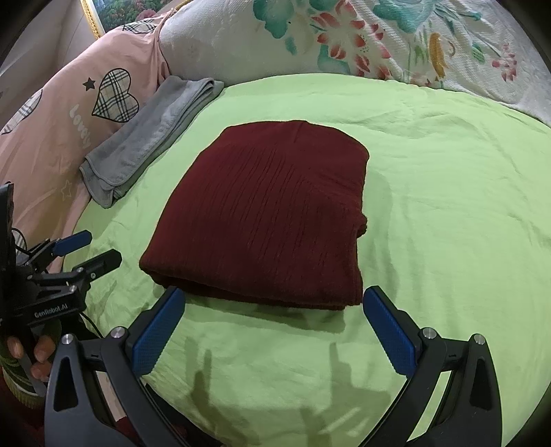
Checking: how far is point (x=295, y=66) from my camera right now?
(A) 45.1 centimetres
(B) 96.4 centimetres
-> A
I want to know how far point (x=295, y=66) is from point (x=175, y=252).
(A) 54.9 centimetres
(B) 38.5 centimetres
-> A
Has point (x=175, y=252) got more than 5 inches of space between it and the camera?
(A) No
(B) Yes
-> B
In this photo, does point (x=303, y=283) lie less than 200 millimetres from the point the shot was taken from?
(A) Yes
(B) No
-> A
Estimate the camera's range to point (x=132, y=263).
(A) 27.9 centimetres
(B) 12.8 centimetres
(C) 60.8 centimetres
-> A
